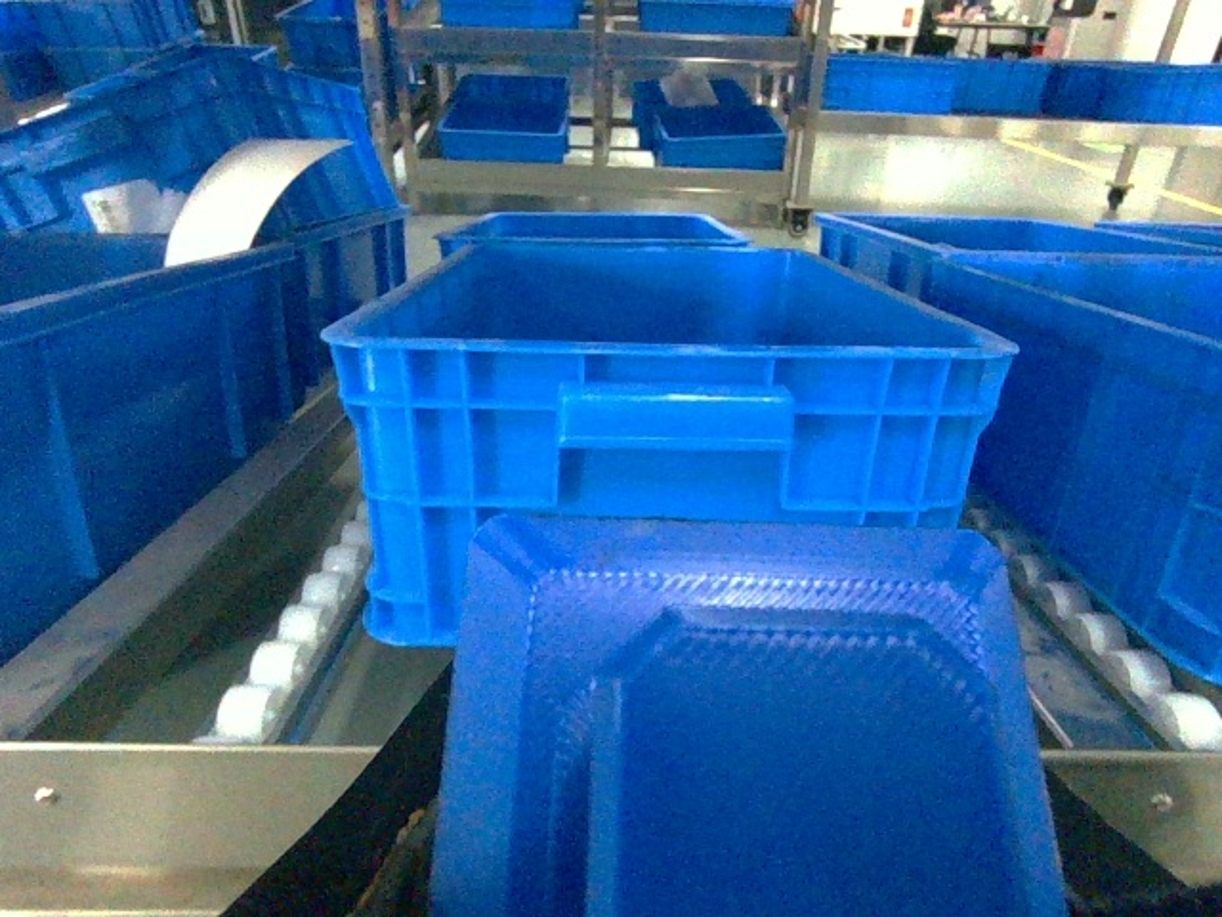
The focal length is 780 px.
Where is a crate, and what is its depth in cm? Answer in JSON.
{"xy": [669, 409], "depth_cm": 32.9}
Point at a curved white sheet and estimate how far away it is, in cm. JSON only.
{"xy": [249, 191], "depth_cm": 64.3}
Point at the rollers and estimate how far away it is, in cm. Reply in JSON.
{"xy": [289, 639], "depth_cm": 42.4}
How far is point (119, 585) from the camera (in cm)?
41.5
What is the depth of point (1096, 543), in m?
0.455
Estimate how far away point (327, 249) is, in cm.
81.4
